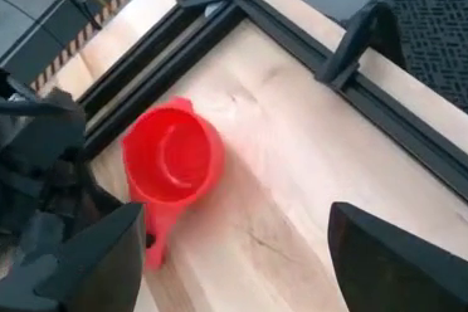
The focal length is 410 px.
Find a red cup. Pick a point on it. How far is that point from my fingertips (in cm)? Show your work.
Where the fingertips would meet: pixel (236, 219), depth ≈ 10.9 cm
Red cup: pixel (169, 155), depth ≈ 36.2 cm
Ahead = object depth - fingertip depth = 36.2 - 10.9 = 25.3 cm
Right of the fingertips ≈ -3.5 cm
Down from the fingertips ≈ -1.4 cm
Distance = √(ahead² + right² + down²) = √(25.3² + (-3.5)² + (-1.4)²) = 25.6 cm
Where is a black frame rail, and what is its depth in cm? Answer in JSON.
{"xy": [298, 35], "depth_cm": 35.8}
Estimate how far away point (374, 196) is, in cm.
28.2
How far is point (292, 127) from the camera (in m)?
0.34
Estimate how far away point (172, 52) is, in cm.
43.3
